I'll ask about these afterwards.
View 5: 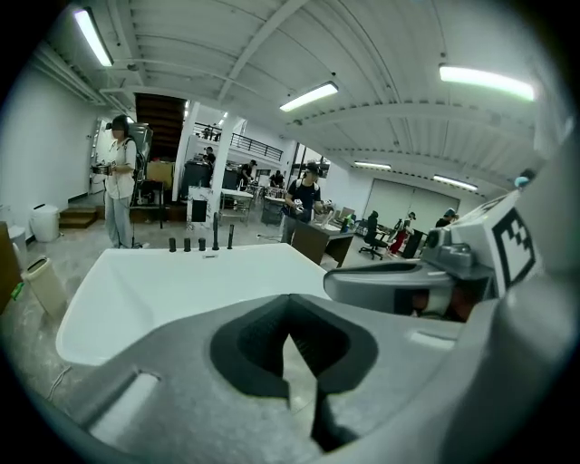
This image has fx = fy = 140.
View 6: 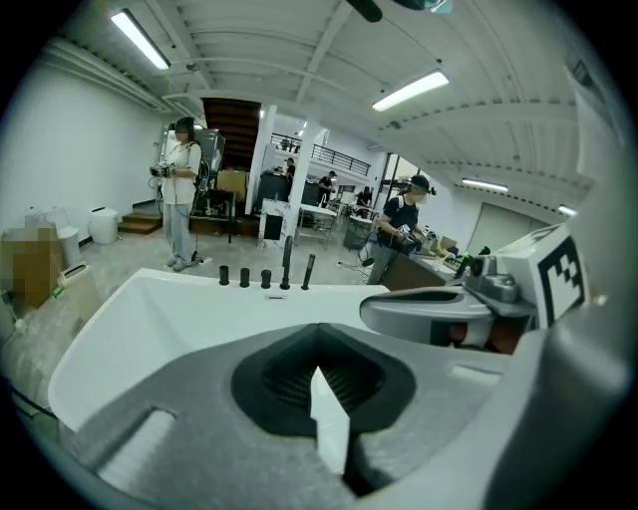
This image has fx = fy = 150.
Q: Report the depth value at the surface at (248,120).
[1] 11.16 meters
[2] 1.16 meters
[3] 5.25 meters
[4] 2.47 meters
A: 4
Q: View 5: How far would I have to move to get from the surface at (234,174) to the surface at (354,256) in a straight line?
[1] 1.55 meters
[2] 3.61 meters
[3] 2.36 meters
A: 2
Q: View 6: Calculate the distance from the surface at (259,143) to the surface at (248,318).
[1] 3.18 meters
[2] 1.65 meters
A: 1
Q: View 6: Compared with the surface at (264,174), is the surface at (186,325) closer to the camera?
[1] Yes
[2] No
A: 1
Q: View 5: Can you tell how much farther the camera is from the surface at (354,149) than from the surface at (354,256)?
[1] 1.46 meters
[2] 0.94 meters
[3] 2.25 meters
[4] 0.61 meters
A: 4
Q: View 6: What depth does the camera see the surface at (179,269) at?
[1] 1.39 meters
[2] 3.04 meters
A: 1
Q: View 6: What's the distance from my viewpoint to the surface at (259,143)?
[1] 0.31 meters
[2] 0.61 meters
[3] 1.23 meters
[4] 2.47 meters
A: 4
